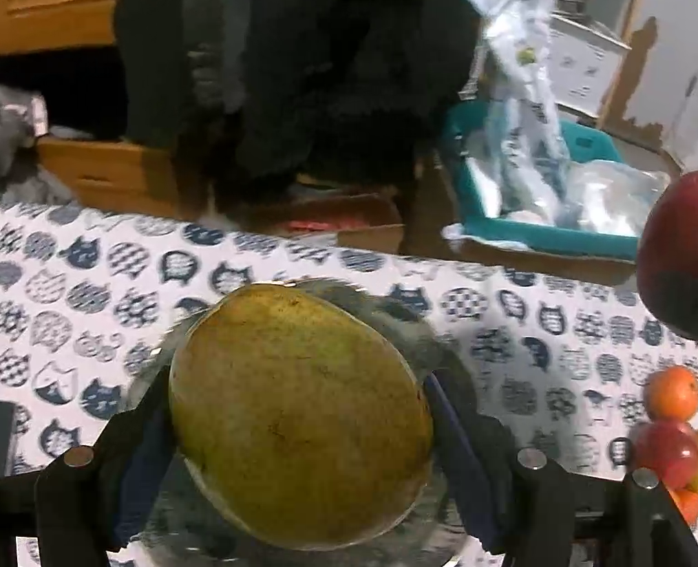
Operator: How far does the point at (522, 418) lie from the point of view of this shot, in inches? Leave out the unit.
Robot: 12.1
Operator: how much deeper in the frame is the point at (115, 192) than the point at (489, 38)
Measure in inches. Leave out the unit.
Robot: 13.5
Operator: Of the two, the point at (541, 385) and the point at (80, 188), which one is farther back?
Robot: point at (80, 188)
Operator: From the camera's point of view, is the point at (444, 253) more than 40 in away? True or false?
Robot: False
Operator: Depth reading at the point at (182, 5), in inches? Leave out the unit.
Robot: 15.7
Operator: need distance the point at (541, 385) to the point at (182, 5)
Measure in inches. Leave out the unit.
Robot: 22.0
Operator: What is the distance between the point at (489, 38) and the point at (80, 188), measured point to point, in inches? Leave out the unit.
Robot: 31.6
